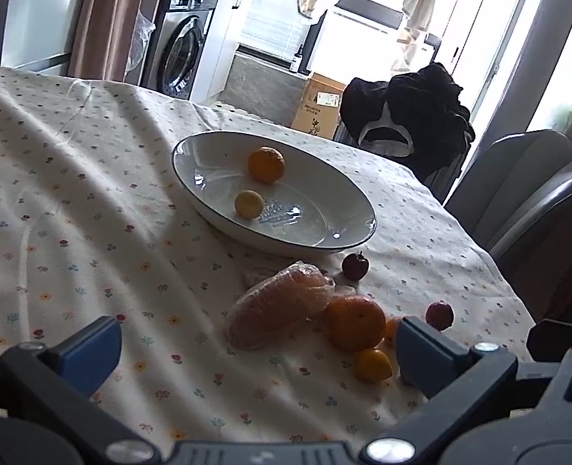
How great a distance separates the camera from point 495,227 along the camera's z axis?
3.699 ft

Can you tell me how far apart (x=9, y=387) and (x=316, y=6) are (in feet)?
7.645

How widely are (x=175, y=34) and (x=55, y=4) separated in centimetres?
83.3

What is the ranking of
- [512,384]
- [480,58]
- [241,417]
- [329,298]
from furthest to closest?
[480,58] → [329,298] → [241,417] → [512,384]

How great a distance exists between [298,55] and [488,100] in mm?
1623

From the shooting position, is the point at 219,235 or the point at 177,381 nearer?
the point at 177,381

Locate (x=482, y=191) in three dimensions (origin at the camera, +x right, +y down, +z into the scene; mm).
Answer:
(579, -116, 1214)

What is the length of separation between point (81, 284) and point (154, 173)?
0.604ft

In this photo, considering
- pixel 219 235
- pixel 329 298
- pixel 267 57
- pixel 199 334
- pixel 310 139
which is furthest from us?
pixel 267 57

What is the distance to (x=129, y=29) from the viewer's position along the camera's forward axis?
1275mm

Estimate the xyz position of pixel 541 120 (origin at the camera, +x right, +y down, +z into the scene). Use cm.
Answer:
(83.8, -35.1, 124.7)

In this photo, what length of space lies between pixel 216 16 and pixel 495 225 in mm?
1774

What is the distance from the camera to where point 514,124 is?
51.44 inches

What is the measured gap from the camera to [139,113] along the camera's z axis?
52.0 centimetres

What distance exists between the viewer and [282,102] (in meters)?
2.864

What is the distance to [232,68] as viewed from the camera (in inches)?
111.95

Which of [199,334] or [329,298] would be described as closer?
[199,334]

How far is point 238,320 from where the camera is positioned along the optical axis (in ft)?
0.932

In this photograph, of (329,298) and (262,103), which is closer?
(329,298)

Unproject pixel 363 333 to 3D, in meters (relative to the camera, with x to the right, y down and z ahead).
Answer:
(0.055, 0.071, 0.306)

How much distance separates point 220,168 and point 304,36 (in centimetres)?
265.2

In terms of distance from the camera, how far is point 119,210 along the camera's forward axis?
1.120 feet

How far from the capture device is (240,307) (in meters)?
0.288
